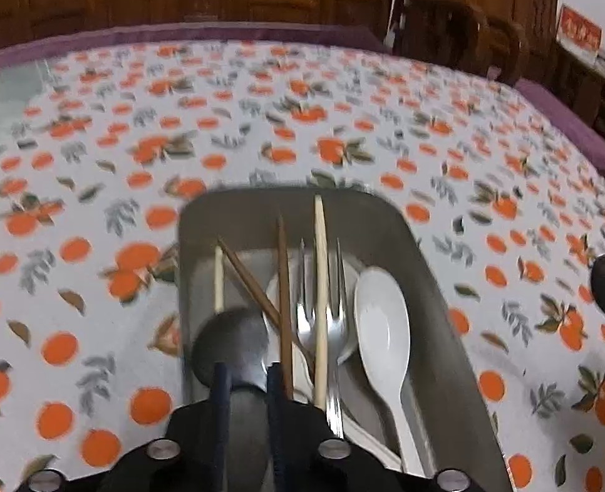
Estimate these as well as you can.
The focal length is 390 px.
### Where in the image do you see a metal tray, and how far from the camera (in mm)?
(439, 306), 177 millimeters

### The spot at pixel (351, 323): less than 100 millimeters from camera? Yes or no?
No.

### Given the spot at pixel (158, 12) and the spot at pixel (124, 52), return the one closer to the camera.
The spot at pixel (124, 52).

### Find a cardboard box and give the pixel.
Cardboard box not found.

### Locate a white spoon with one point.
(382, 329)

